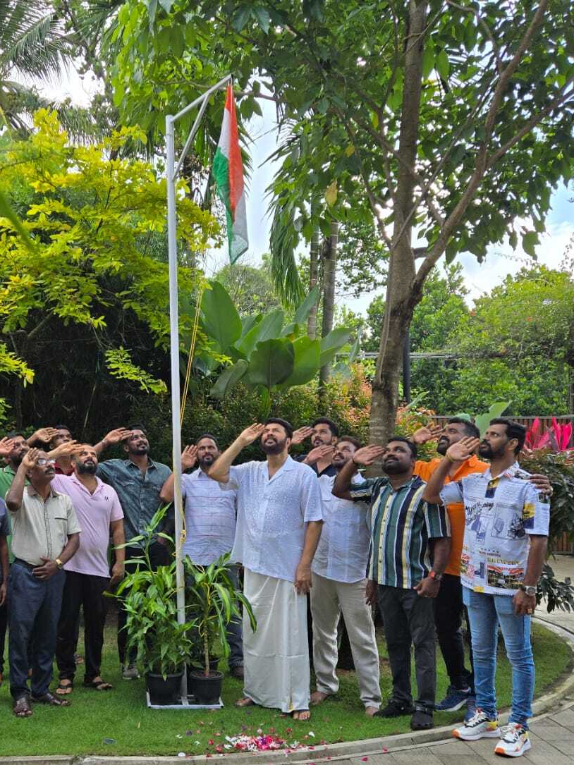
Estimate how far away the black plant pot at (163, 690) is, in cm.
531.2
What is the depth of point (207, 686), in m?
5.359
